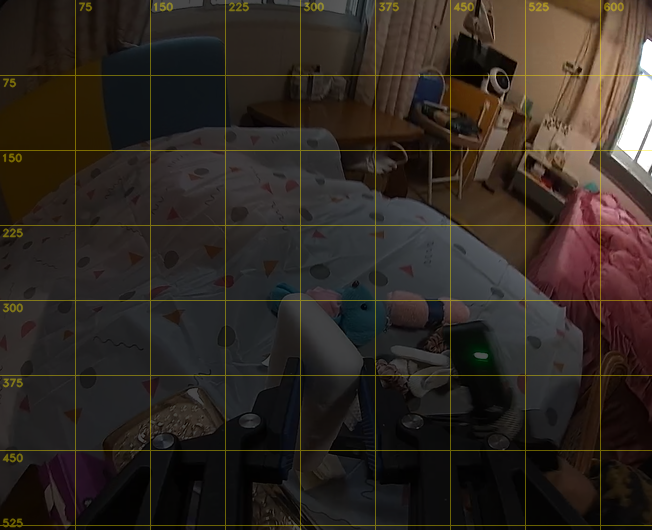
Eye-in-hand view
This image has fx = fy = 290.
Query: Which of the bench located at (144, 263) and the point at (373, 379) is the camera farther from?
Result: the bench located at (144, 263)
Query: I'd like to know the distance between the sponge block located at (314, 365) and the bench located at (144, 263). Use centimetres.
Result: about 44.6 cm
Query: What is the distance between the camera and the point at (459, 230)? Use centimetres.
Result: about 59.0 cm
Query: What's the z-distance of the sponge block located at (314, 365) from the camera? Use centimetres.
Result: about 11.2 cm
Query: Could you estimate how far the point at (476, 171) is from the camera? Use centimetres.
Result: about 188.4 cm
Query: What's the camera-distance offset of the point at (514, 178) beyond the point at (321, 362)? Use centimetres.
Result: about 192.5 cm
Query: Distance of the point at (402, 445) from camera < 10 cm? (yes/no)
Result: yes
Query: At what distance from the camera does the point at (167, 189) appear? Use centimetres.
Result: about 47.0 cm
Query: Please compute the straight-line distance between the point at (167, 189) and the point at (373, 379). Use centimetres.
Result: about 52.4 cm
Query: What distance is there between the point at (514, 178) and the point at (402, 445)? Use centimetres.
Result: about 268.4 cm
